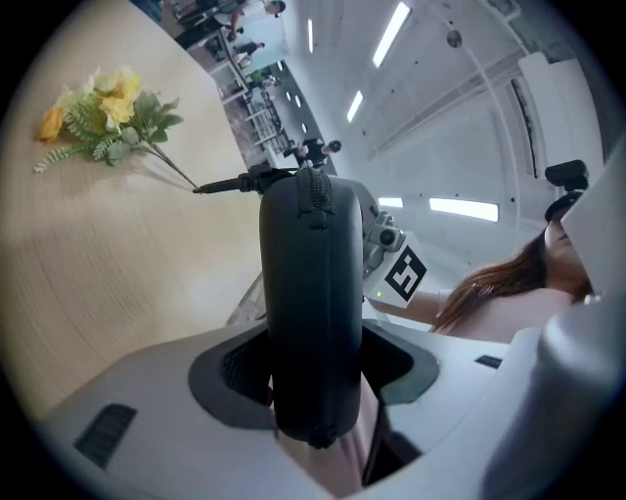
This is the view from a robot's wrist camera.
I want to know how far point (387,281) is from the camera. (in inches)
Depth: 6.1 in.
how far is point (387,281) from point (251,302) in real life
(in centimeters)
Somewhere around 32.5 cm.
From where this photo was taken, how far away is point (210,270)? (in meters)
Depth: 0.255 m.
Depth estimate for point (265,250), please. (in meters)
About 0.077 m from the camera.
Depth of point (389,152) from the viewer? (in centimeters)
The camera is 321.4 cm from point (389,152).
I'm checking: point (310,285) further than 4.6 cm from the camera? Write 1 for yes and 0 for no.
1
